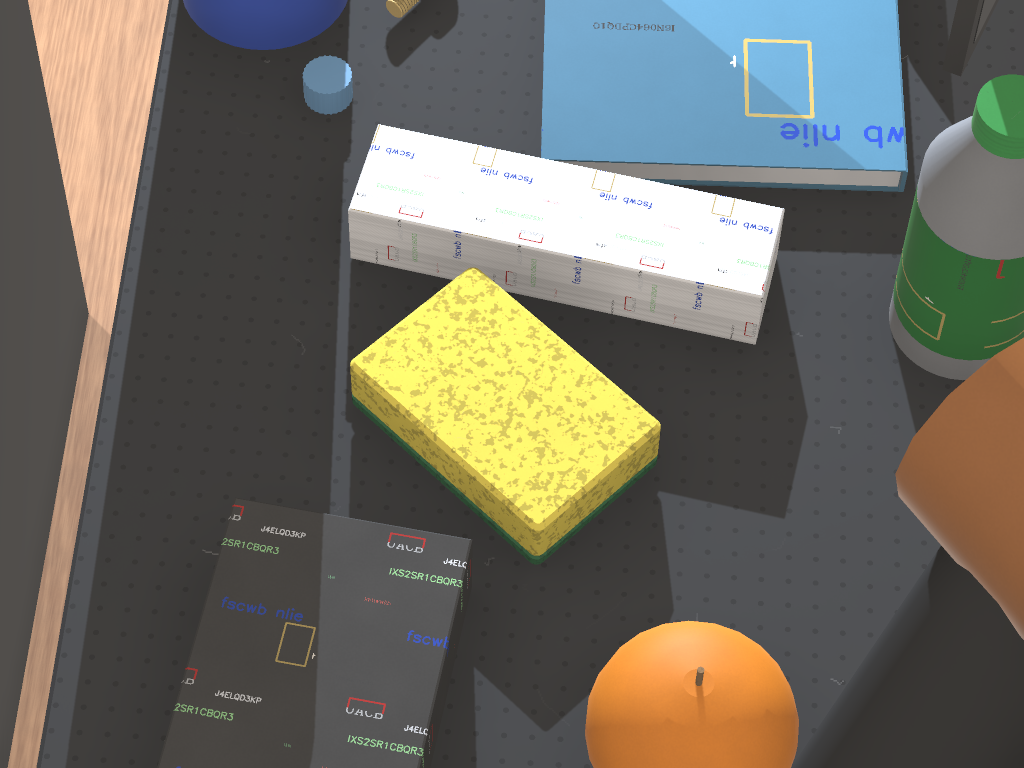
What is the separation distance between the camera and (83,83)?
2315 millimetres

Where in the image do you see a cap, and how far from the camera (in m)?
(327,85), 1.217 m

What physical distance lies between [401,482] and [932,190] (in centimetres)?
23.9

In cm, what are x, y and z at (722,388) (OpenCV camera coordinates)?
(8.6, 0.2, 115.3)

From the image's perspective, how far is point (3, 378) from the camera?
1.88 metres

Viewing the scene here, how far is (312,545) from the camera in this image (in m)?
1.07

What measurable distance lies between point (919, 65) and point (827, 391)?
7.04 inches

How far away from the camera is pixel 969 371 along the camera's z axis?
1151 mm

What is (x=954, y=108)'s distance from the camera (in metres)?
1.23

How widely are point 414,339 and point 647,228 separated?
0.353ft

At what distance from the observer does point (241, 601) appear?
105.2 centimetres

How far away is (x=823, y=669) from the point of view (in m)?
1.08

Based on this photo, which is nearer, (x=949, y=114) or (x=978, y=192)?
(x=978, y=192)

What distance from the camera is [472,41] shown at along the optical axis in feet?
4.10

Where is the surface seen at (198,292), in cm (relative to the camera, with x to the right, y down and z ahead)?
(-13.0, -3.8, 117.4)

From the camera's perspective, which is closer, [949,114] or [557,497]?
[557,497]

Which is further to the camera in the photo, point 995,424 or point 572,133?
point 572,133

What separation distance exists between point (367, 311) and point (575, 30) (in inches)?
6.50
